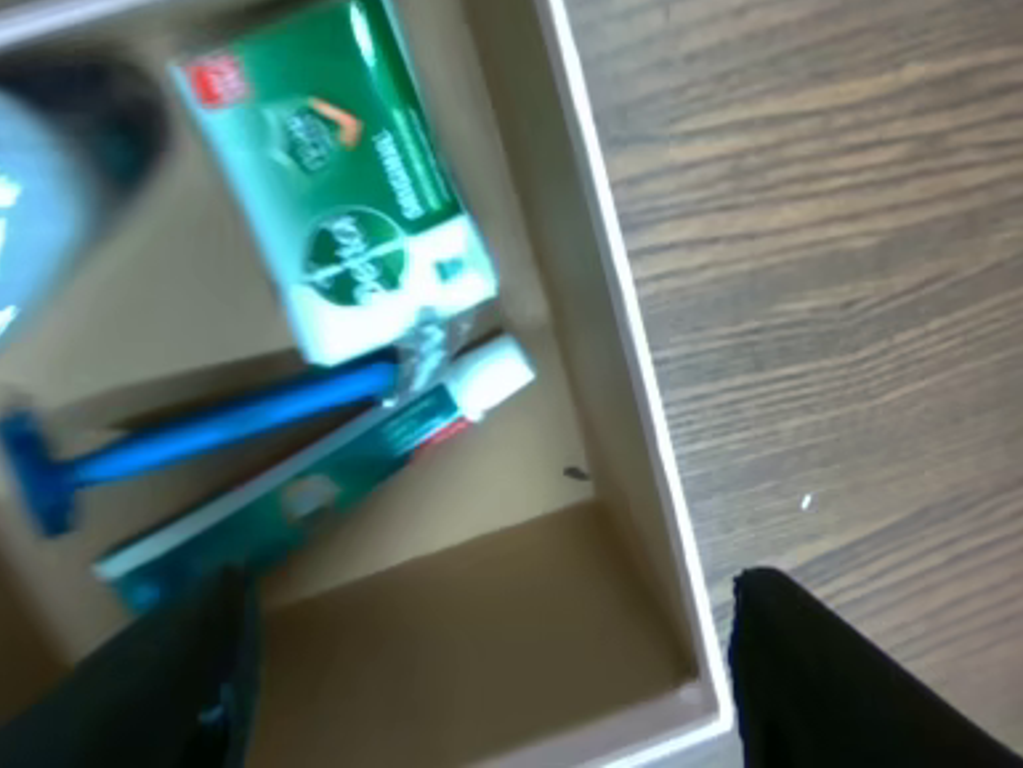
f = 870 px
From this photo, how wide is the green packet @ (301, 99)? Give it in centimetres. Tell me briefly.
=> The real-world width of the green packet @ (301, 99) is close to 5 cm.
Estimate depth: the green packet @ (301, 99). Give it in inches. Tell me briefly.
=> Seen from the camera, the green packet @ (301, 99) lies at a depth of 8 in.
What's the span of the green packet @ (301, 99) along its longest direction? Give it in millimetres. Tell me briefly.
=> The longest measurement of the green packet @ (301, 99) is around 86 mm.
